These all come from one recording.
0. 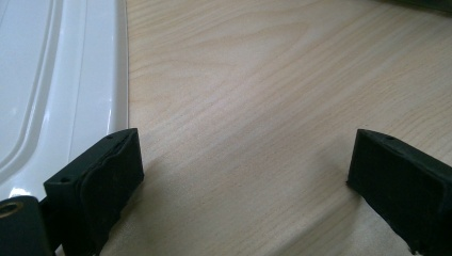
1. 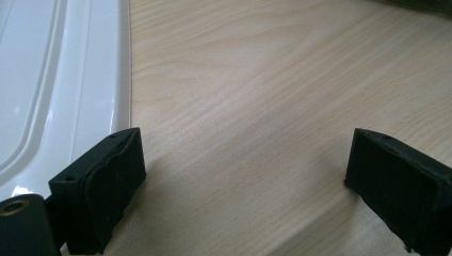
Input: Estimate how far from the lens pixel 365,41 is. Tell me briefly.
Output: It's 14.1cm away.
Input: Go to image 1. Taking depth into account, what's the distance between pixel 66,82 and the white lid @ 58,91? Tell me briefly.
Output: Approximately 0.6cm.
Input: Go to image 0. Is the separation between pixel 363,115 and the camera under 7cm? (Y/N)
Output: N
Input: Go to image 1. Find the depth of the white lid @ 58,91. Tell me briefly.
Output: The depth is 12.3cm.
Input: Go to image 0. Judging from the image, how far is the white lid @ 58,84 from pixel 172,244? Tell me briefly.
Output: The distance is about 10.3cm.
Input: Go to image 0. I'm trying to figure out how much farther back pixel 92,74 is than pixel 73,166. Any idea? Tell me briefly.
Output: Looks like 6.1cm.
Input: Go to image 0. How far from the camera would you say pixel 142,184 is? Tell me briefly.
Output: I'd estimate 10.3cm.
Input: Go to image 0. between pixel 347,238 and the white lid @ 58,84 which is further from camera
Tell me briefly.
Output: The white lid @ 58,84, by depth.
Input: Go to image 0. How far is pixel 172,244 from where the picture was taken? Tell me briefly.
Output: The depth is 9.2cm.
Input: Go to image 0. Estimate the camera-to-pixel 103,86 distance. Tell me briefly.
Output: Around 12.2cm.
